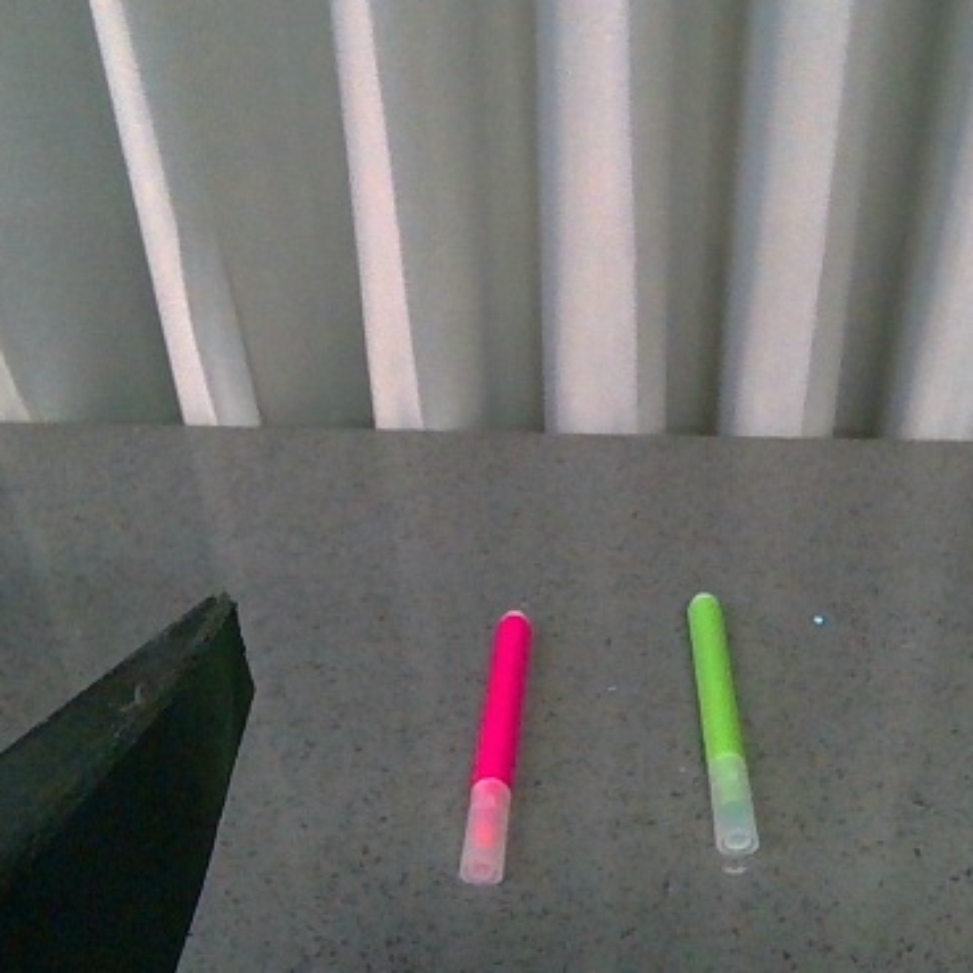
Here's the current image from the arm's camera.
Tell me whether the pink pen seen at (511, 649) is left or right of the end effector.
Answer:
left
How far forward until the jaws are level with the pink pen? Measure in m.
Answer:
roughly 0.274 m
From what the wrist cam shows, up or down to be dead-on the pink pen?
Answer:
down
